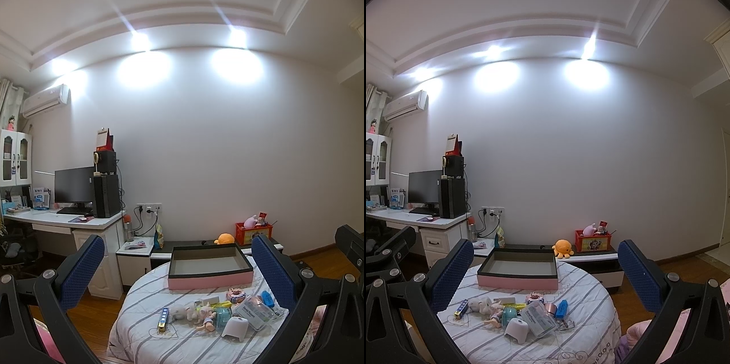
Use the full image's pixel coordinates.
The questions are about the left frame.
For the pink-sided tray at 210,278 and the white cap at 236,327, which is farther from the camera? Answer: The pink-sided tray.
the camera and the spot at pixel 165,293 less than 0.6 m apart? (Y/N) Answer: Y.
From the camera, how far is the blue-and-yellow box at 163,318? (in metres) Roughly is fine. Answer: Roughly 0.3 m.
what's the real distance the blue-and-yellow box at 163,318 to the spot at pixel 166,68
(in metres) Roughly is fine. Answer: Roughly 2.1 m.
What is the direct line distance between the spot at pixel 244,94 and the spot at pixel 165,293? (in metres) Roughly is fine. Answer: Roughly 1.9 m.
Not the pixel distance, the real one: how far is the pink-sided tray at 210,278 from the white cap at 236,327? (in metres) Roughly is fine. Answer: Roughly 0.2 m.
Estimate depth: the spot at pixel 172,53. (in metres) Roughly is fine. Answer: Roughly 1.7 m.
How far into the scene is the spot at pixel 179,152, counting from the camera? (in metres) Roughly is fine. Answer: Roughly 1.7 m.
